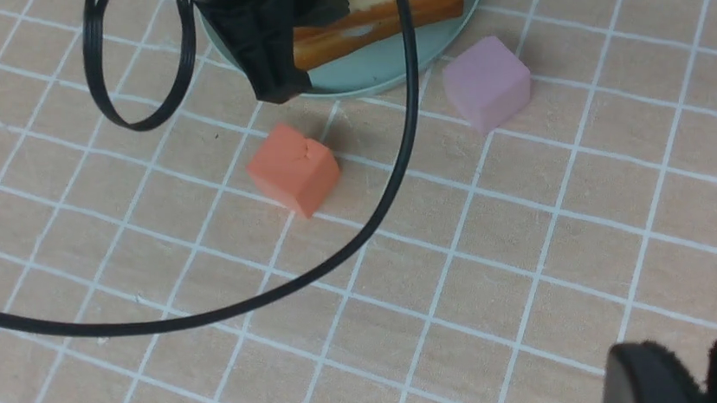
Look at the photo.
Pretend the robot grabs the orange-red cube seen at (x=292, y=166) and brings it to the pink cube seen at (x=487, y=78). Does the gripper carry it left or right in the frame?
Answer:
right
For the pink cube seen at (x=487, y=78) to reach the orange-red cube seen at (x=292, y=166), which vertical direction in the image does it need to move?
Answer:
down
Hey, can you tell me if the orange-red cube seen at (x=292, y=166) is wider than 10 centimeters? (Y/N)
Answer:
N
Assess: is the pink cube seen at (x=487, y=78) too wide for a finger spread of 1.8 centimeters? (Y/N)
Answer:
Y
